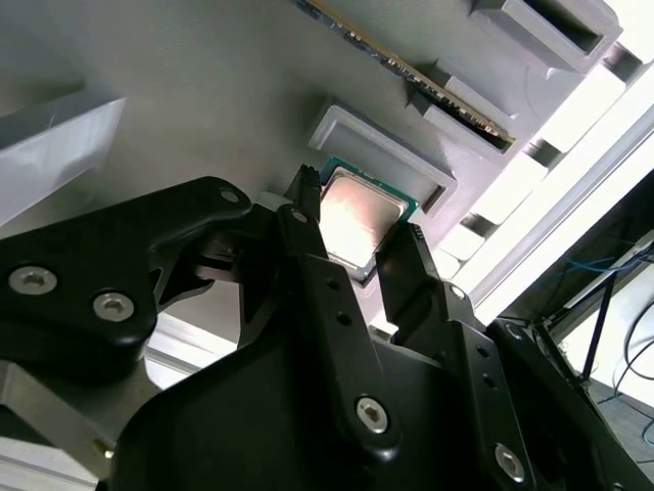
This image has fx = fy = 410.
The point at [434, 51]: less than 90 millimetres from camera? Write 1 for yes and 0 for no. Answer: 0
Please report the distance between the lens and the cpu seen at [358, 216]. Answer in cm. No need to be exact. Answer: 15 centimetres
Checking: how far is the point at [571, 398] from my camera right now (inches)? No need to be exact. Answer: 4 inches
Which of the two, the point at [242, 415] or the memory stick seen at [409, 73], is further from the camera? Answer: The memory stick seen at [409, 73]
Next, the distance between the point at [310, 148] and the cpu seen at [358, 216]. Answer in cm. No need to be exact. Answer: 3 centimetres
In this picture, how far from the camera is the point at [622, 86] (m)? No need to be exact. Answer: 0.15 metres
